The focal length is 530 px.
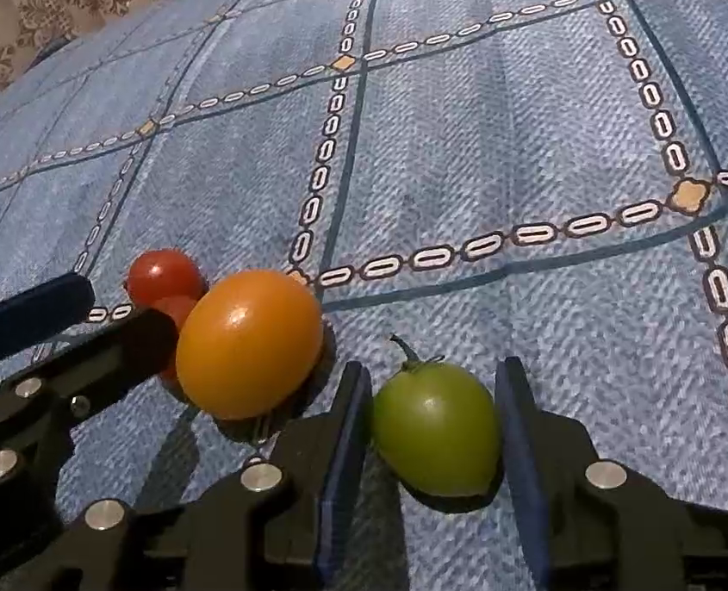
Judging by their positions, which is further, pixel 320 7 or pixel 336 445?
pixel 320 7

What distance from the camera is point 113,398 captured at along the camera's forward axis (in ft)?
0.401

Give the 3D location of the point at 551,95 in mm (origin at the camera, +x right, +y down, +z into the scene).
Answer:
(68, -73, 176)

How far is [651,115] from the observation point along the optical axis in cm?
15.1

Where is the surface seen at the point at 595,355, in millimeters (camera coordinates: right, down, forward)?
(56, 16, 120)

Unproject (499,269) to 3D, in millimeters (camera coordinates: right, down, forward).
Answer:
(38, -7, 145)

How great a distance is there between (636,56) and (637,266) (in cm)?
9.7

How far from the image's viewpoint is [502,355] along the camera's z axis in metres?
0.131

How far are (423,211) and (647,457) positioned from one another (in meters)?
0.102

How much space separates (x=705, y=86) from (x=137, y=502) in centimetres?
23.4

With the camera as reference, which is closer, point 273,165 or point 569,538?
point 569,538

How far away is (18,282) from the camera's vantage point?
0.243m

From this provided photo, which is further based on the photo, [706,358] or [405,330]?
[405,330]

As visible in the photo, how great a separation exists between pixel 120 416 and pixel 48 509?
88 millimetres

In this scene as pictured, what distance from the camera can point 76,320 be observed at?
0.573ft

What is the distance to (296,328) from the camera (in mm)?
135

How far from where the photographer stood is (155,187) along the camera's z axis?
0.791 ft

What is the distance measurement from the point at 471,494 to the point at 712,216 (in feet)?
0.322

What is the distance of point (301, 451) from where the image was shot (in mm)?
91

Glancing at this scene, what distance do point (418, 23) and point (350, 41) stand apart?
3.7 centimetres

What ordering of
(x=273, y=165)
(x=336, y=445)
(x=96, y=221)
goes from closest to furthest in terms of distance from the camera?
(x=336, y=445) → (x=273, y=165) → (x=96, y=221)

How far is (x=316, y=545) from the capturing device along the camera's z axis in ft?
0.233

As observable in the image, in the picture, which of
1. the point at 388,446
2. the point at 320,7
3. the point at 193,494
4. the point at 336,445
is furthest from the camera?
the point at 320,7
